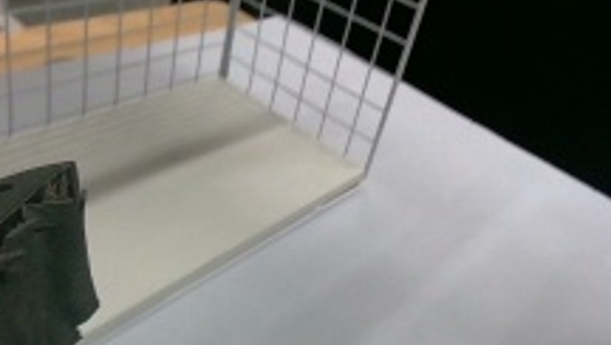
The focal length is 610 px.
Which is farther out, pixel (261, 207) or pixel (38, 63)? Answer: pixel (38, 63)
Is pixel (275, 125) more remote from the camera than pixel (106, 241)? Answer: Yes
For this image, determine the depth of pixel (179, 335). I need it in cm. A rough figure will do. Digits only. Answer: 31
how about pixel (479, 238), is it farther than 80 cm from the camera Answer: No
Give me the range from the camera to pixel (151, 199). I need it in cm. A rough figure will do. Digits only. Answer: 36
